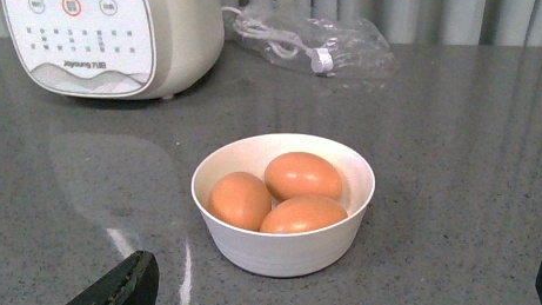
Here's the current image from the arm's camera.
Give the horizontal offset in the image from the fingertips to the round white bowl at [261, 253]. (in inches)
1.2 in left
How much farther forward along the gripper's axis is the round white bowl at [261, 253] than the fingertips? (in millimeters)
132 mm
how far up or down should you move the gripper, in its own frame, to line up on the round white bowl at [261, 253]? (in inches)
4.5 in down
